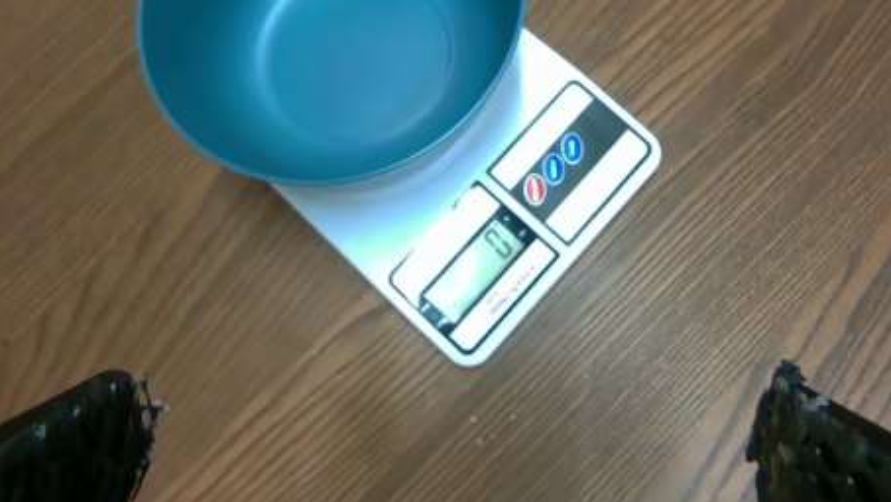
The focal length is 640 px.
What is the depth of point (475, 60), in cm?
30.9
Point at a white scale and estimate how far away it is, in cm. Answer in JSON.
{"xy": [465, 229], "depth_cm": 31.8}
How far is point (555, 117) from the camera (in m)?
0.328
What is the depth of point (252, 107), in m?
0.315
